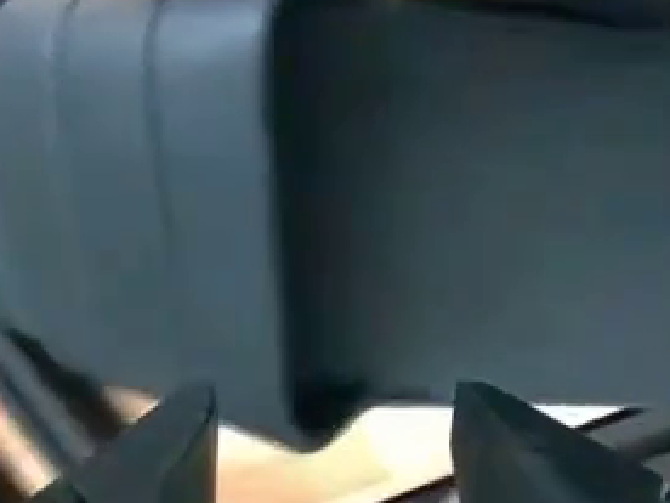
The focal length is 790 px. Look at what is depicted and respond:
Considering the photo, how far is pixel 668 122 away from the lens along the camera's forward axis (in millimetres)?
140

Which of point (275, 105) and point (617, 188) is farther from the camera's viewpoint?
point (617, 188)

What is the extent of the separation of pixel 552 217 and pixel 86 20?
9.2 centimetres

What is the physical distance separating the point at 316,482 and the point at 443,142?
10.9cm

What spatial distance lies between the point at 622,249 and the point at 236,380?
0.08 meters

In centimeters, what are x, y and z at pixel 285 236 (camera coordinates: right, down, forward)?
(-0.9, -0.2, 13.2)

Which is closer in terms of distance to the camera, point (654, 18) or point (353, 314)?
point (654, 18)

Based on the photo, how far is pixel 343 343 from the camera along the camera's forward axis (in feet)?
0.55

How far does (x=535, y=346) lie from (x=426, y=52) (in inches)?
2.46

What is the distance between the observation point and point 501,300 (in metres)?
0.16

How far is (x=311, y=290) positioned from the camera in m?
0.16

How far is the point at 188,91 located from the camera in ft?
0.42

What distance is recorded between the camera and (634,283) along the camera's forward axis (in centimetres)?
15.2

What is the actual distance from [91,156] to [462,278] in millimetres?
75

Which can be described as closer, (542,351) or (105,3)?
(105,3)

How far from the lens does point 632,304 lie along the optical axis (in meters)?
0.15

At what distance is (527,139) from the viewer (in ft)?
0.48

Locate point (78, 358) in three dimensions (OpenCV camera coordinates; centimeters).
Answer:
(-5.7, 2.4, 17.1)

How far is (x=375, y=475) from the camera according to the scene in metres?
0.21

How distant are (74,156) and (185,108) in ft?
0.10

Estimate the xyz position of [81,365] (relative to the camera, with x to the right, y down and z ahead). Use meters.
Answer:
(-0.057, 0.026, 0.172)
